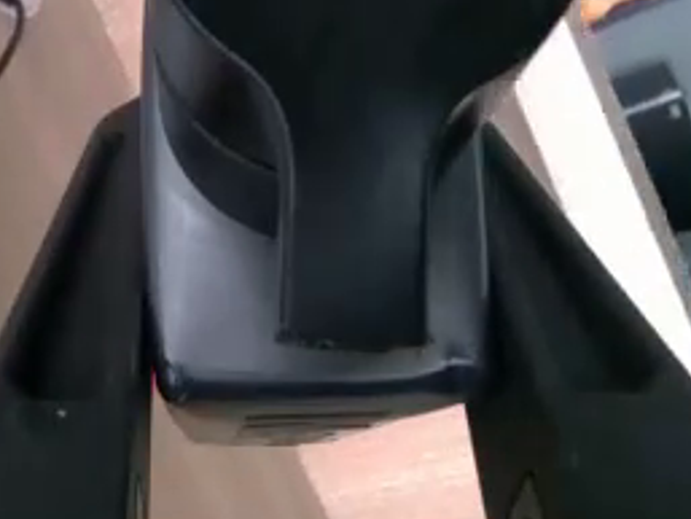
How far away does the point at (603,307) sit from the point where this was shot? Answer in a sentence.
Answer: The point at (603,307) sits 9.5 cm from the camera.
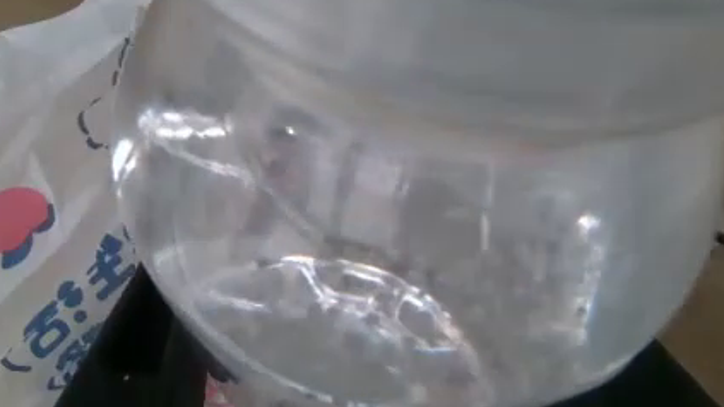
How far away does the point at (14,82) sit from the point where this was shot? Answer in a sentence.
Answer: The point at (14,82) sits 16.4 cm from the camera.
